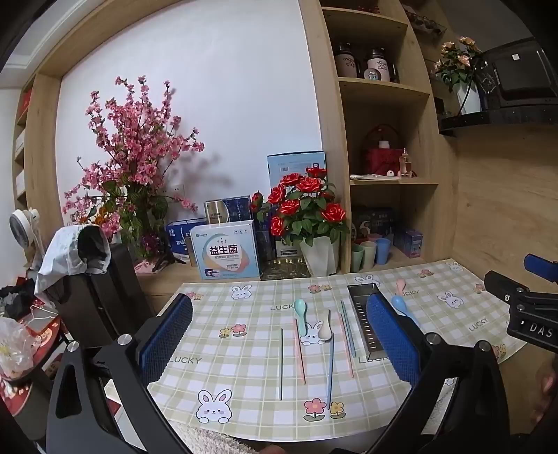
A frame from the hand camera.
[INFO] nearest pick (the spot at pixel <388, 109>, the spot at pixel <445, 166>): the spot at pixel <445, 166>
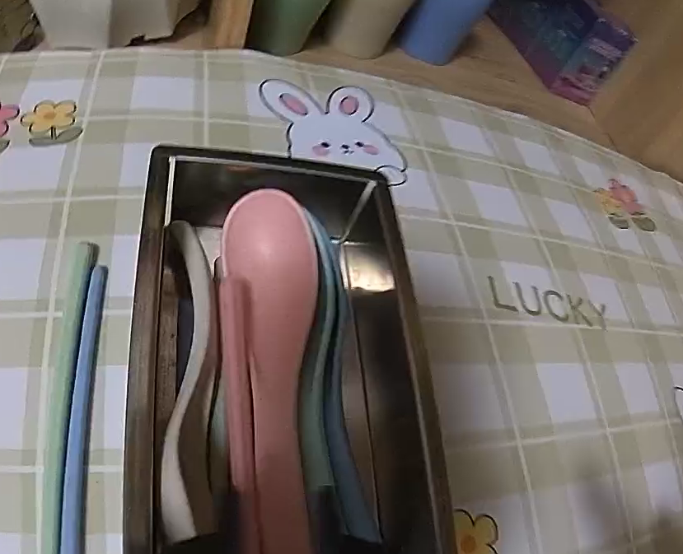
[INFO] nearest pick (the spot at pixel <540, 410>, the spot at pixel <269, 515>): the spot at pixel <269, 515>
